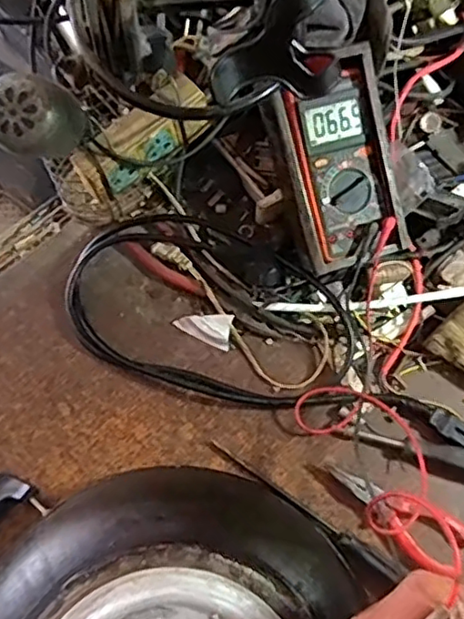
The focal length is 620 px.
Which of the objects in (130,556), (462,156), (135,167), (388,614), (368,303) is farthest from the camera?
(462,156)

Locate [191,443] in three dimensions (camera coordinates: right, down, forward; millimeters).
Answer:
(-39, 129, 596)

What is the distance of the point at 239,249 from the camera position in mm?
654

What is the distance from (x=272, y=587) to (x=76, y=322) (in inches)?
12.77

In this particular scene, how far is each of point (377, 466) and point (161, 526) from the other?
0.24 meters

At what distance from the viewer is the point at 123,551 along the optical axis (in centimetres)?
44.4

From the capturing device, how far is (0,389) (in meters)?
0.61

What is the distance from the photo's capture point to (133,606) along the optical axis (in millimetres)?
418

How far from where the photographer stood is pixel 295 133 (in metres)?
0.59

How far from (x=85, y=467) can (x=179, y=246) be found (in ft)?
0.79

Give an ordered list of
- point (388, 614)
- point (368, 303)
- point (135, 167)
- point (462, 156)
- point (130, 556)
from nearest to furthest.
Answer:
point (388, 614), point (130, 556), point (135, 167), point (368, 303), point (462, 156)

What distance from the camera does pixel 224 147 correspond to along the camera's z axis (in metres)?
0.66

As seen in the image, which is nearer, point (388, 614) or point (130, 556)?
point (388, 614)

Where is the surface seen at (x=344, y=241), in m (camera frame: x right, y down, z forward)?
(0.113, -0.068, 0.634)

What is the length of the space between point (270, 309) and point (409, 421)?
6.87 inches

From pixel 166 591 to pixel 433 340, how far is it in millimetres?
350

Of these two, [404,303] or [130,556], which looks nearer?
[130,556]

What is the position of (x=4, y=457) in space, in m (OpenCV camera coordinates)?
(-0.216, 0.140, 0.585)

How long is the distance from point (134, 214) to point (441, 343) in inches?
13.73

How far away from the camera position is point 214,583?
1.416 feet

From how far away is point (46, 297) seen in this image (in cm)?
64.4

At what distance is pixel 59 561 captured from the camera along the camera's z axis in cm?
44.5

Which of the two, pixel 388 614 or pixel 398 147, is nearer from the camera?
pixel 388 614
